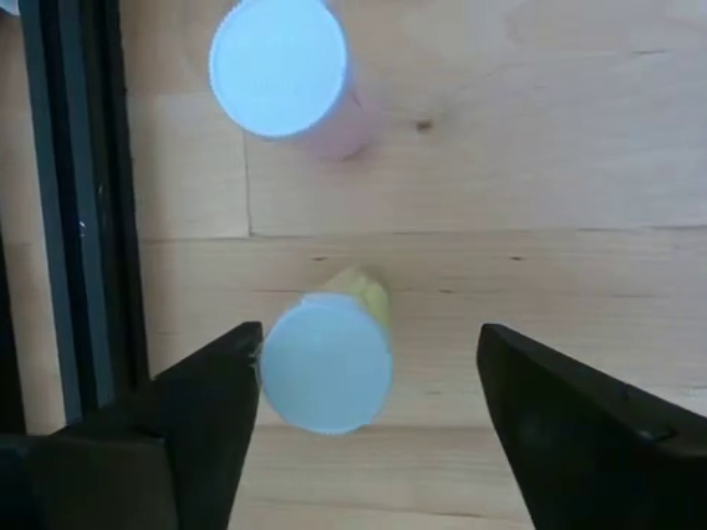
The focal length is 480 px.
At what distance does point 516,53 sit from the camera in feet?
0.440

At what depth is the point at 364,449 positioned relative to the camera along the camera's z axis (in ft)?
0.508

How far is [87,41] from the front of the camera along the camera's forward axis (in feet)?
0.435

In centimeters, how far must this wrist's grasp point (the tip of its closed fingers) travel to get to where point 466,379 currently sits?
5.1

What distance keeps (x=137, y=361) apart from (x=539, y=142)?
0.142m

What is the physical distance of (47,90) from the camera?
134mm

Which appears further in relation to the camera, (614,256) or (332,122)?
(614,256)

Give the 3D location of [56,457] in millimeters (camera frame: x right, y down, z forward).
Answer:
(-25, 16, 39)

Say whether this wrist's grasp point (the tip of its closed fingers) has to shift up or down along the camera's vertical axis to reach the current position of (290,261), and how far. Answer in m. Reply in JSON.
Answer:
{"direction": "up", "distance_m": 0.021}

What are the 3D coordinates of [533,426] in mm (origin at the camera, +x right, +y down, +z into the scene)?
(31, 28, 85)

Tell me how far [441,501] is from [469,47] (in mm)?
138

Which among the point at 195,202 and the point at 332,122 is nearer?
the point at 332,122

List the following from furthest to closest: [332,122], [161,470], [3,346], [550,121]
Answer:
[3,346] > [550,121] > [332,122] > [161,470]

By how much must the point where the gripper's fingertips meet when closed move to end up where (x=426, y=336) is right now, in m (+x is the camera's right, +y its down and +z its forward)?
(0.018, 0.002, 0.038)

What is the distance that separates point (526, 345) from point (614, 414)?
0.028 m

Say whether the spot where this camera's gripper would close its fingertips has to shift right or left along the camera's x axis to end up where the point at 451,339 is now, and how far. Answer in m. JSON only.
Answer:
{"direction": "right", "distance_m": 0.026}

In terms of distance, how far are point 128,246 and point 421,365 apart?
0.332ft

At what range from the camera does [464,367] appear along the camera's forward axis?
0.483 feet

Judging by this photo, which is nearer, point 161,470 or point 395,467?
point 161,470

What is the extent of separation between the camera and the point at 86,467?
4.3 cm

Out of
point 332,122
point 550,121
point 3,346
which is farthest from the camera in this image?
point 3,346

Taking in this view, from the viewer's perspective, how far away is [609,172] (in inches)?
5.33

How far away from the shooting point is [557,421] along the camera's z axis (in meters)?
0.078

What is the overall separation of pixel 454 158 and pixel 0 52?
0.155 metres

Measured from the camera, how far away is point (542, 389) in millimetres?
82

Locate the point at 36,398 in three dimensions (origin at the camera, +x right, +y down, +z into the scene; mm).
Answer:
(-119, 50, 171)

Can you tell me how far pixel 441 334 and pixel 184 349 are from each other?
0.085m
